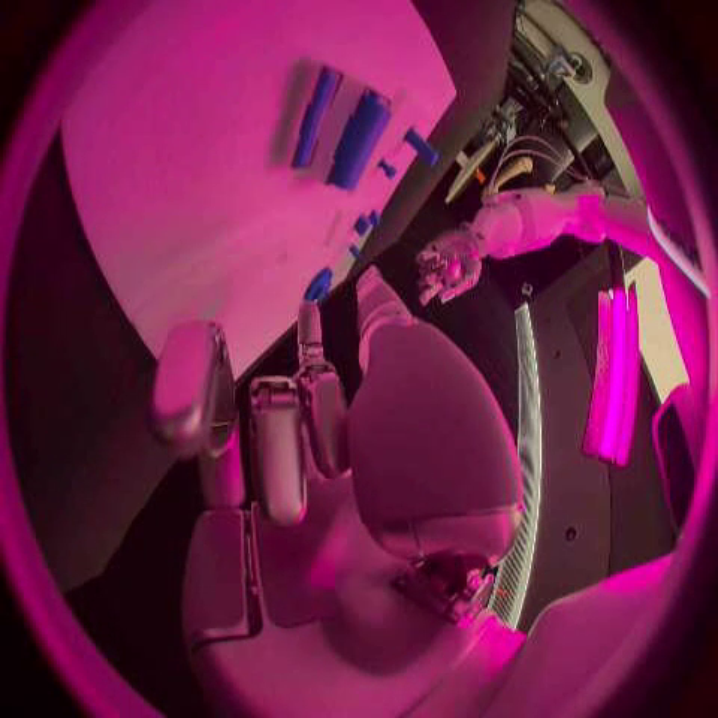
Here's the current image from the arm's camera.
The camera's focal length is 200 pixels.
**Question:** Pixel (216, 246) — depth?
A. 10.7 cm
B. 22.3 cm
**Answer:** A. 10.7 cm

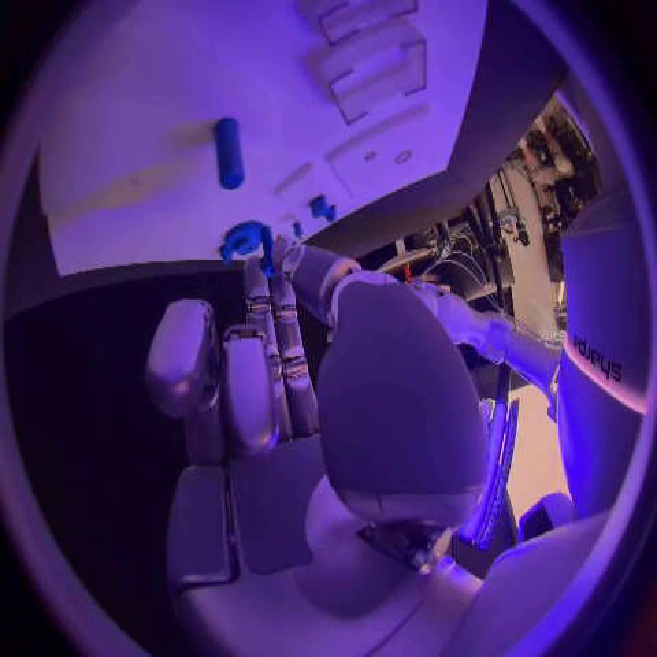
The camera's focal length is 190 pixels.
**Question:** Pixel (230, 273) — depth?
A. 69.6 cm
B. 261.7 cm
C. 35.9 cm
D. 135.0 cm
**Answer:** C. 35.9 cm

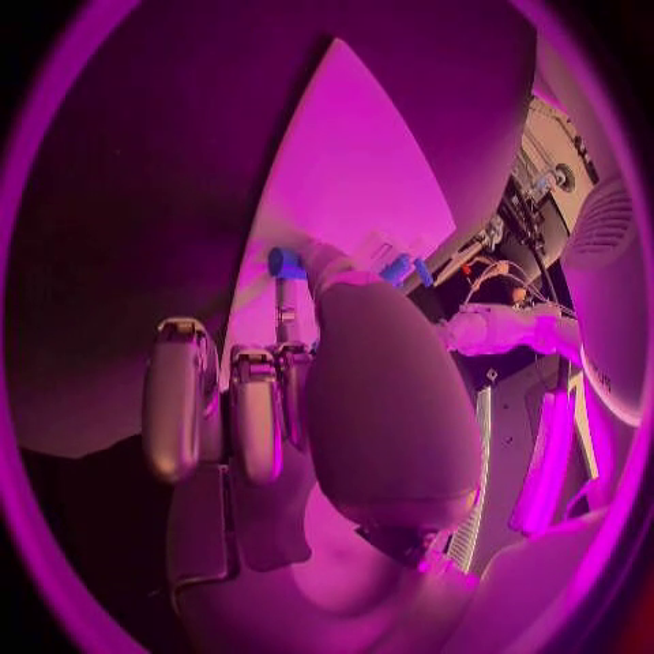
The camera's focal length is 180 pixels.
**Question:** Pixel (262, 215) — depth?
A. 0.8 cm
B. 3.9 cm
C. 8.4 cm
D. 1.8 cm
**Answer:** C. 8.4 cm

